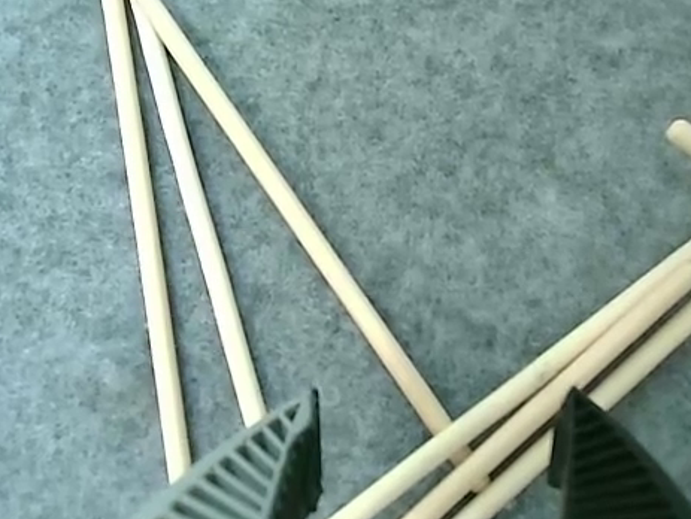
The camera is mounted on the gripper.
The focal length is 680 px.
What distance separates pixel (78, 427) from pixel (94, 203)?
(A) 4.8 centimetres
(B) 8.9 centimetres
(A) 4.8 centimetres
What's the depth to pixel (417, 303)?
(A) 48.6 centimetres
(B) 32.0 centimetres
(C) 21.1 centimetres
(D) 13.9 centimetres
(D) 13.9 centimetres
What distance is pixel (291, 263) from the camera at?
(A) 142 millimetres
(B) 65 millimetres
(A) 142 millimetres
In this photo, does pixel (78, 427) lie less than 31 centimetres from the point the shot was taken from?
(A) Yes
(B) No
(A) Yes
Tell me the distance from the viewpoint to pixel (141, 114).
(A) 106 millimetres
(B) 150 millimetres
(B) 150 millimetres
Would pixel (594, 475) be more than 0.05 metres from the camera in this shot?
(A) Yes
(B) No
(A) Yes
